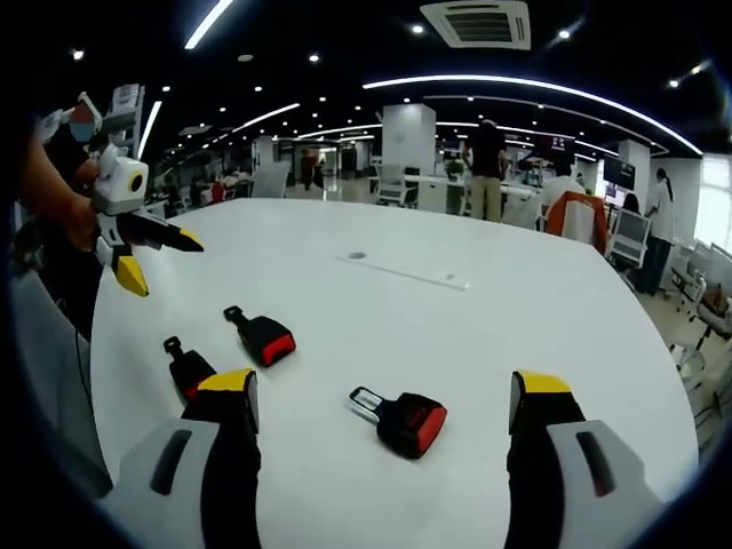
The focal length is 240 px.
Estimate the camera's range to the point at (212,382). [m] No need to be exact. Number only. 0.08
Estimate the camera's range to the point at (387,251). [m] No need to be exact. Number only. 0.59
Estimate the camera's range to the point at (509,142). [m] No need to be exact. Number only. 4.85
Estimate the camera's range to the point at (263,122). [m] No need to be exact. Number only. 5.21
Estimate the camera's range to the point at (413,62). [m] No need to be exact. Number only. 3.03
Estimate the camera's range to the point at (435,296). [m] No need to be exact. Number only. 0.40
